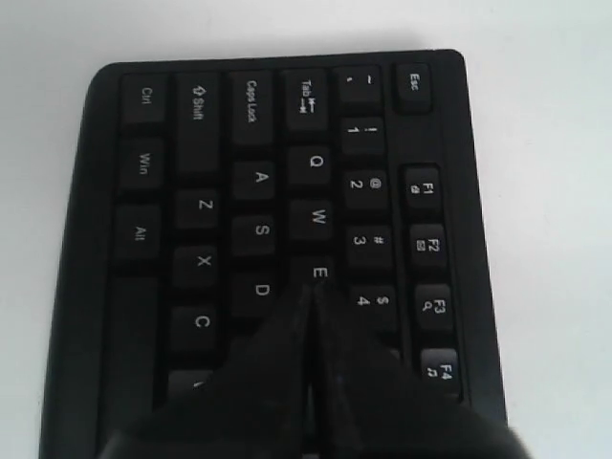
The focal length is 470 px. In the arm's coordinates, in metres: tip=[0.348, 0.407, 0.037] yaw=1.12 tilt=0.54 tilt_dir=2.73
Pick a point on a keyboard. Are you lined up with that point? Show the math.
Keyboard: pixel (232, 181)
Where the gripper would land: (310, 334)
Error right in the image ≈ -0.028 m
Error up in the image ≈ 0.050 m
Image right, in the arm's axes = (cos(yaw), sin(yaw)) = (cos(1.12), sin(1.12)) = (0.436, 0.900)
Image up, in the arm's axes = (-sin(yaw), cos(yaw)) = (-0.900, 0.436)
Move = error right × image right + error up × image up = -0.028 × (0.436, 0.900) + 0.050 × (-0.900, 0.436) = (-0.057, -0.003) m
New position = tip + move = (0.348, 0.407) + (-0.057, -0.003) = (0.291, 0.404) m
Length of the move = √((-0.057)² + (-0.003)²) = 0.057 m
Lined up (within 0.02 m)? 0.057 ≥ 0.02, so no
